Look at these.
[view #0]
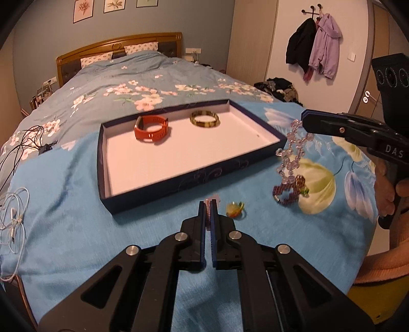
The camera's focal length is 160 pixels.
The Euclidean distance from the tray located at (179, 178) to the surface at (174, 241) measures 10 cm.
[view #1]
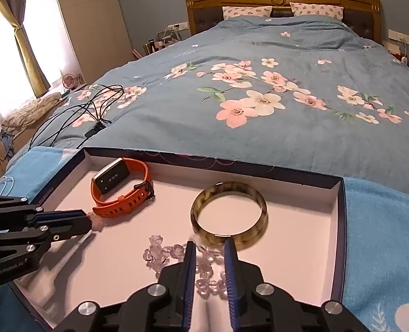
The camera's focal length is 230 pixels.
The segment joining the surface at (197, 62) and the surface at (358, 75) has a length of 61 cm.
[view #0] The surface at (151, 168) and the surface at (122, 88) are 64 cm apart.
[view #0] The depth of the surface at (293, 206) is 19 cm.
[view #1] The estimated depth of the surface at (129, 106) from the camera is 58 cm.
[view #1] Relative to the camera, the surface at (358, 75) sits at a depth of 65 cm.
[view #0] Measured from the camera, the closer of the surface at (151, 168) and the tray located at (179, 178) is the tray located at (179, 178).
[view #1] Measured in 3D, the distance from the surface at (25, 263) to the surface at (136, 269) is 9 cm.
